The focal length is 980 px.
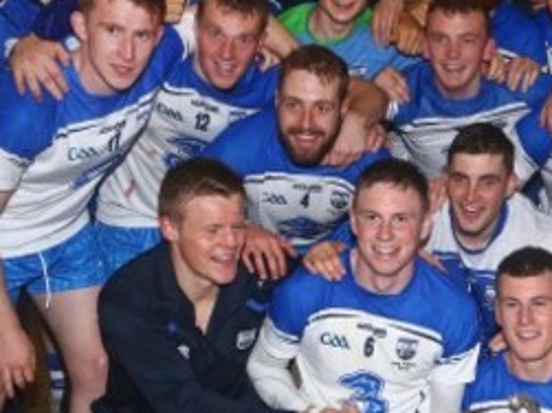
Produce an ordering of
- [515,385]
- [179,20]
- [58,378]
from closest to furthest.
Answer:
1. [515,385]
2. [179,20]
3. [58,378]

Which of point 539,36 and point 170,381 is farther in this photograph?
point 539,36

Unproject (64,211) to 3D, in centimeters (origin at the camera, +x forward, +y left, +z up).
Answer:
(347, 71, -2)

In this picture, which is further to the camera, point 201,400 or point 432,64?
point 432,64

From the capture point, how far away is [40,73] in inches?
124

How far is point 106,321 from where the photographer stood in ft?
10.1

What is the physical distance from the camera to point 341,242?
3257 millimetres

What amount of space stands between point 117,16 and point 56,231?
81 cm

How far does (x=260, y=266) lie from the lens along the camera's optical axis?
3.26m

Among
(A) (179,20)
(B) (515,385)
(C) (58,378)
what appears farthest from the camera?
(C) (58,378)

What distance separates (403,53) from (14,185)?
5.39 ft

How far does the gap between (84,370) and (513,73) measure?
1.92 m

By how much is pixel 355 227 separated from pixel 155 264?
654 millimetres

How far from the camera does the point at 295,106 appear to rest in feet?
11.0

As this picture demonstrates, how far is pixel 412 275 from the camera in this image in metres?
3.07

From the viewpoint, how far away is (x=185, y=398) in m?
2.95

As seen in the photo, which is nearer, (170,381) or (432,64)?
(170,381)

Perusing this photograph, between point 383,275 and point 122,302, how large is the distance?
2.67 ft

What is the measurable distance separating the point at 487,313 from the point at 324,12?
4.69ft

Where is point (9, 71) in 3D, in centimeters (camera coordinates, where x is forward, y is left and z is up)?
(328, 84, 43)

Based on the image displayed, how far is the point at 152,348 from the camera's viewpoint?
9.94 ft

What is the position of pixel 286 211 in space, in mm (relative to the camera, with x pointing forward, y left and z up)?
(3609, -44, -21)

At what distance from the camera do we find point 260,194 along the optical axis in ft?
11.7
